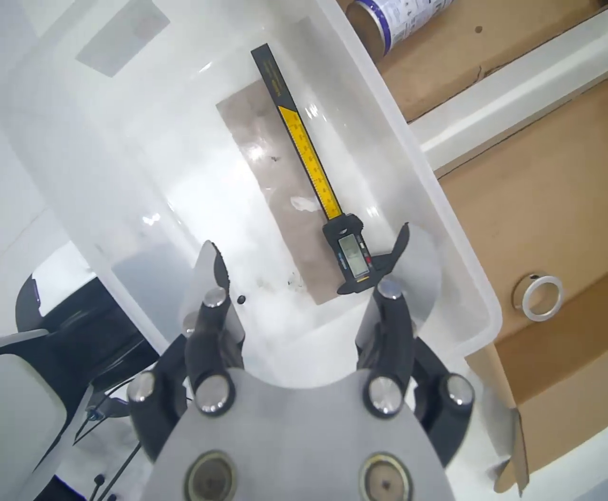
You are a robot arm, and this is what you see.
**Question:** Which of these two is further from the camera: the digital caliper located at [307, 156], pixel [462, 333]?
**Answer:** The digital caliper located at [307, 156].

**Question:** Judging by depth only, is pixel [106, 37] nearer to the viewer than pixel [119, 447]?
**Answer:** Yes.

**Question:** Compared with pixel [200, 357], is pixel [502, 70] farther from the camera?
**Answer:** Yes.

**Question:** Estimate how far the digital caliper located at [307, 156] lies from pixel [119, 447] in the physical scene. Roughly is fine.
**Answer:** 183 cm.

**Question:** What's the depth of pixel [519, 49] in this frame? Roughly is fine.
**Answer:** 18 cm.

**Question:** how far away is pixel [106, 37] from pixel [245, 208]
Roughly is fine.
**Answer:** 15 cm.

